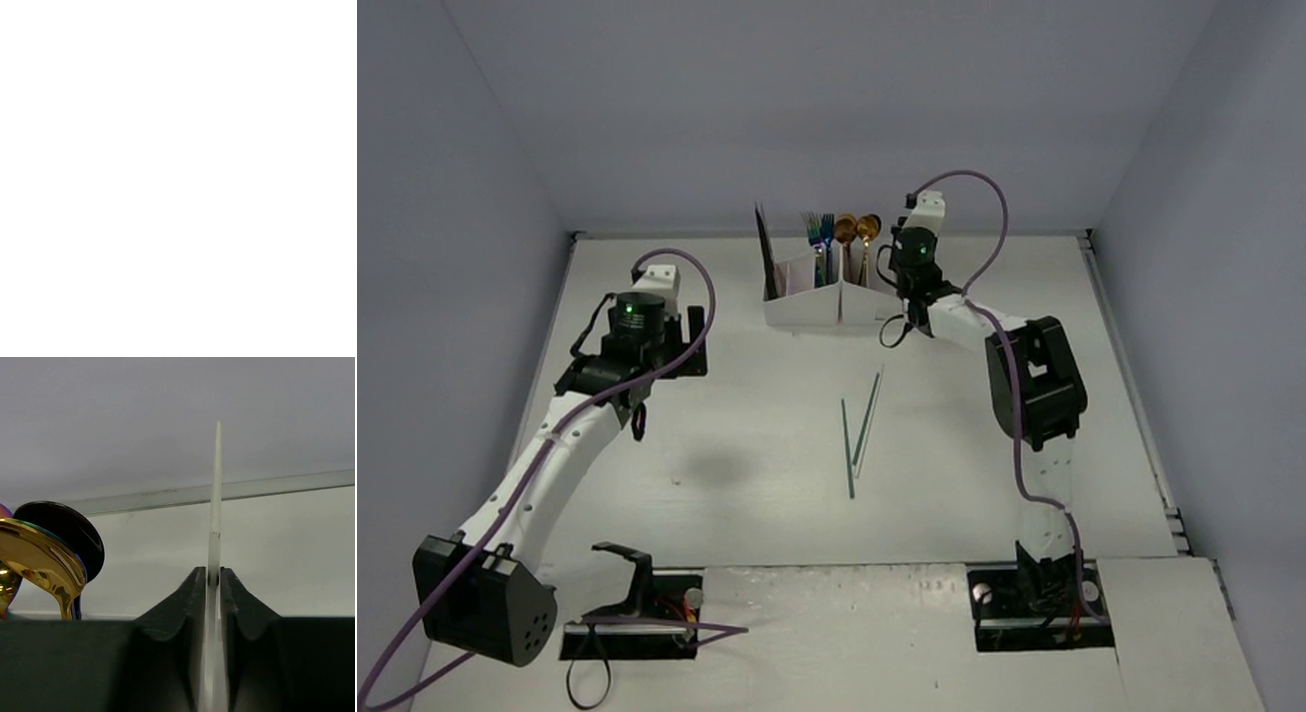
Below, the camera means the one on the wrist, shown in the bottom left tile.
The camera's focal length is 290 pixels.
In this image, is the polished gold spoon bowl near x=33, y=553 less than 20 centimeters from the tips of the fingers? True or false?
true
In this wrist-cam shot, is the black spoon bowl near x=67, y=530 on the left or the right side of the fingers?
left
